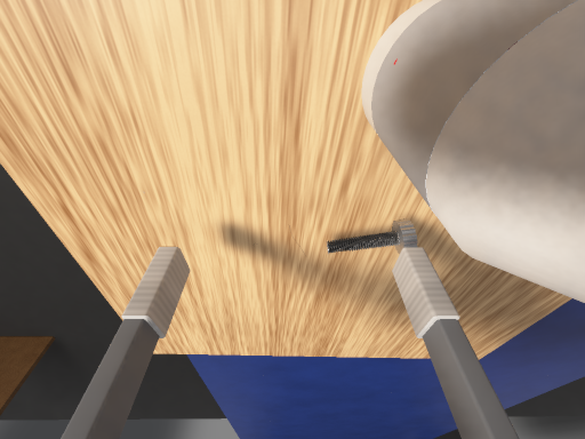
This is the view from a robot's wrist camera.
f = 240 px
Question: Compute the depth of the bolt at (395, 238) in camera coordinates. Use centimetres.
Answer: ~13 cm

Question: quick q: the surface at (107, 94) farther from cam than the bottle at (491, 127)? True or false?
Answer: true

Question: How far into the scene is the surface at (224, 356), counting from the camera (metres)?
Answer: ~0.26 m

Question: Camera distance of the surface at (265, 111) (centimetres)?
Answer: ~10 cm

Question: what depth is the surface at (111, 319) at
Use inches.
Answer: ~63 in

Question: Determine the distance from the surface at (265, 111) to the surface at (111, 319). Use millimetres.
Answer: ~2035 mm

